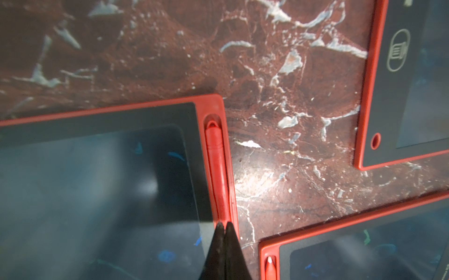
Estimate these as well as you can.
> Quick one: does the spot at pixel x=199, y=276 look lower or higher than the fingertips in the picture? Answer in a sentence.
The spot at pixel x=199, y=276 is lower in the picture.
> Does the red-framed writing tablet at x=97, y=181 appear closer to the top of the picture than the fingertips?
Yes.
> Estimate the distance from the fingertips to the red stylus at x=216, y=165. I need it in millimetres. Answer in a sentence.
Right now, the red stylus at x=216, y=165 is 37 mm from the gripper tips.
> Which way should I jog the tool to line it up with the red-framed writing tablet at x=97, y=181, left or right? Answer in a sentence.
To center on the red-framed writing tablet at x=97, y=181, the arm must translate left.
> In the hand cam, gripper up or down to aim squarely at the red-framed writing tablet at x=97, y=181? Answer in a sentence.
In the wrist camera image, pointing straight at the red-framed writing tablet at x=97, y=181 requires the gripper to move up.
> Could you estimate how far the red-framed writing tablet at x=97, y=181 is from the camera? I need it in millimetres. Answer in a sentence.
The red-framed writing tablet at x=97, y=181 is at a depth of 86 mm.
